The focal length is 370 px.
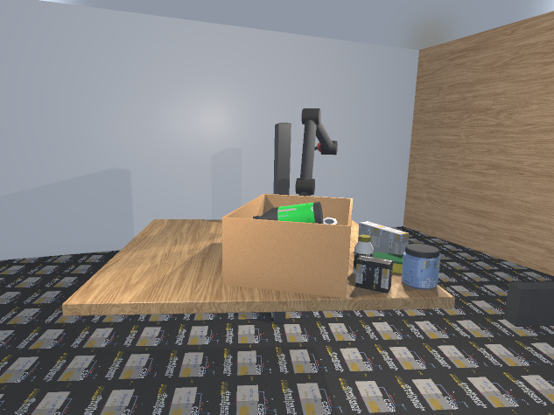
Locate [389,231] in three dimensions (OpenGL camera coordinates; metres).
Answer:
(0.333, -0.071, -1.090)

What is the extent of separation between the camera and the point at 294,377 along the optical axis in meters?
1.97

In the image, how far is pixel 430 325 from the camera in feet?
8.46

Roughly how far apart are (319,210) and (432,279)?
1.049 ft

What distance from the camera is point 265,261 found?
2.843ft

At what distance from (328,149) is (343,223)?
474 millimetres

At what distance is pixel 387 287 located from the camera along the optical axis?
2.853ft

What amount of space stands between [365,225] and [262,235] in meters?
0.45

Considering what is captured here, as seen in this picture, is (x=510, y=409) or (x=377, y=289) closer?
(x=377, y=289)

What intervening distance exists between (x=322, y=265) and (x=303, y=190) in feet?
1.89

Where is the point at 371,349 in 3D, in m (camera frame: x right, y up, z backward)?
(0.587, -0.880, -2.267)

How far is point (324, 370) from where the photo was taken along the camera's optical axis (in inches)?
80.32

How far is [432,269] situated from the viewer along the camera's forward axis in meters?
0.89

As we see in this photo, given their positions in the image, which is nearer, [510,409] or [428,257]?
[428,257]

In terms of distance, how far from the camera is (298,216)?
92.4 centimetres

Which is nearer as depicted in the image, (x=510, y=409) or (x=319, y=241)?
(x=319, y=241)

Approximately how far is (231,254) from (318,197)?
0.43 meters

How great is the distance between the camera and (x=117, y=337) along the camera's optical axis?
231.9 cm

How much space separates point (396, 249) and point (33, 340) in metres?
2.33

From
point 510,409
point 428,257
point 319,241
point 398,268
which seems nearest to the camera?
point 319,241

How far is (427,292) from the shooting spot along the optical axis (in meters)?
0.89

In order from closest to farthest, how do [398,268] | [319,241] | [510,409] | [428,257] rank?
[319,241]
[428,257]
[398,268]
[510,409]

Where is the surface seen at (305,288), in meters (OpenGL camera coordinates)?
(0.068, -0.191, -0.857)
